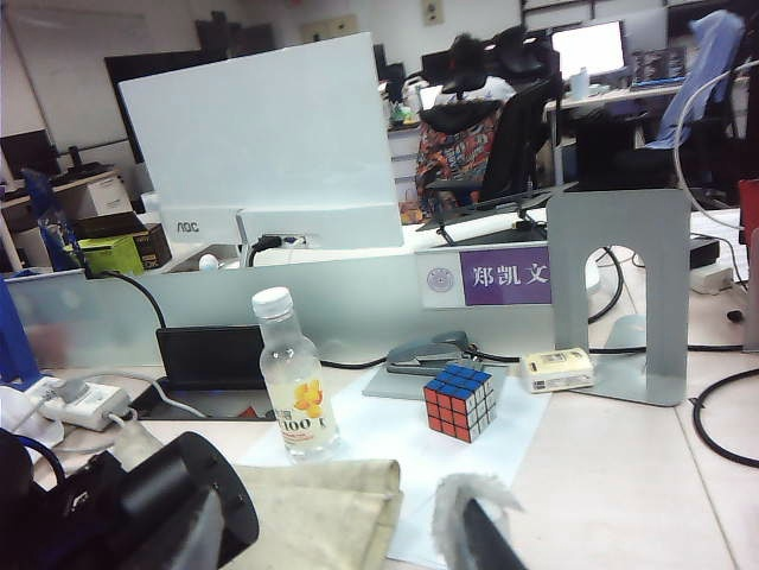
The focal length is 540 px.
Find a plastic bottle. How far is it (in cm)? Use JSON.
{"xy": [294, 393], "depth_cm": 58.1}
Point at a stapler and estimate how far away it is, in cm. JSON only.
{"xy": [427, 354], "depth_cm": 73.6}
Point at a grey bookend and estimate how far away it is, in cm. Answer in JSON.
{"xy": [623, 298], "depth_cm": 86.5}
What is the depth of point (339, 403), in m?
0.722
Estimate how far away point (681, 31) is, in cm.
391.5
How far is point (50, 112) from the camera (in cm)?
419.6
